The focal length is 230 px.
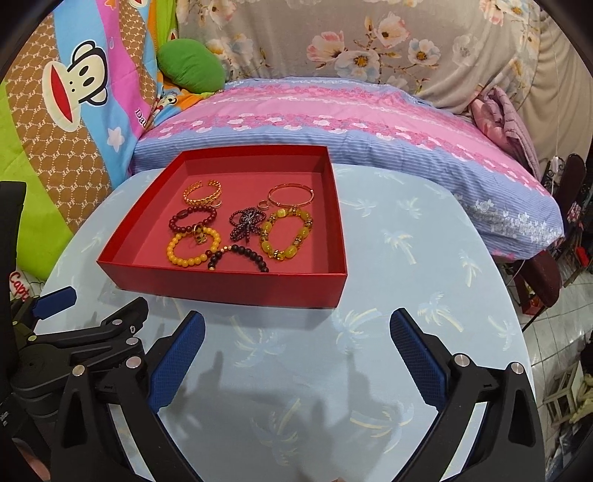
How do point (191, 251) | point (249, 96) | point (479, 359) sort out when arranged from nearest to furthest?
point (479, 359) < point (191, 251) < point (249, 96)

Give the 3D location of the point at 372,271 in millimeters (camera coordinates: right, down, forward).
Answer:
(75, 22, 222)

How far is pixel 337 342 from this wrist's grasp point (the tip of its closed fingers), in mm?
68

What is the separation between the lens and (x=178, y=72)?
57.2 centimetres

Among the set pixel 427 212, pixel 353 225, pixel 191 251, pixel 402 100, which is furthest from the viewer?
pixel 402 100

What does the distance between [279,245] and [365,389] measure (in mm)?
164

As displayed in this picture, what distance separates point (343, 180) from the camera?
33.6 cm

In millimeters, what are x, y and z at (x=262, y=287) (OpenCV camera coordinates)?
(-26, 29, 172)

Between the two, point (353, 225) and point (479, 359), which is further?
point (353, 225)

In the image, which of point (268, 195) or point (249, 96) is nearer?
point (268, 195)

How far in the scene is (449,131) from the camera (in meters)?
0.56

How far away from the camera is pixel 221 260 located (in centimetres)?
23.0

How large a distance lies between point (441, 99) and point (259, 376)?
1279 mm

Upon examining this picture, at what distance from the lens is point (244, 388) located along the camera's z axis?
14.8 centimetres

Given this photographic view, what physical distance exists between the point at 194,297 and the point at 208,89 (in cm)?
88.7

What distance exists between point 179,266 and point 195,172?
0.660 feet

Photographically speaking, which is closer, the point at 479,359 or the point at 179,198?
the point at 479,359

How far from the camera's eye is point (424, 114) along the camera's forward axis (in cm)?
69.4

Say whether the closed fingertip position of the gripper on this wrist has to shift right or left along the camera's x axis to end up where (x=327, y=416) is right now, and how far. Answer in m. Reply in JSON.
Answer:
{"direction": "right", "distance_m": 0.021}

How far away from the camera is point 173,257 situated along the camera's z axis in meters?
0.22

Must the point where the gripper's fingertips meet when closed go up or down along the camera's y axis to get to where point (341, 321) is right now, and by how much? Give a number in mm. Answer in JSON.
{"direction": "down", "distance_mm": 25}

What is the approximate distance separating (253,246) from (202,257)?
0.185 feet

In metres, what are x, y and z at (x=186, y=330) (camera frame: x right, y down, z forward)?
(-0.050, 0.036, 0.090)

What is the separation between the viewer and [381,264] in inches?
8.96

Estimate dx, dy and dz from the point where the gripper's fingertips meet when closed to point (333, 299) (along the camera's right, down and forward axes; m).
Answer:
(0.028, 0.004, 0.054)

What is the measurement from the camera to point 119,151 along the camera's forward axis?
0.35 m

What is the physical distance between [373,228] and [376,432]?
217 mm
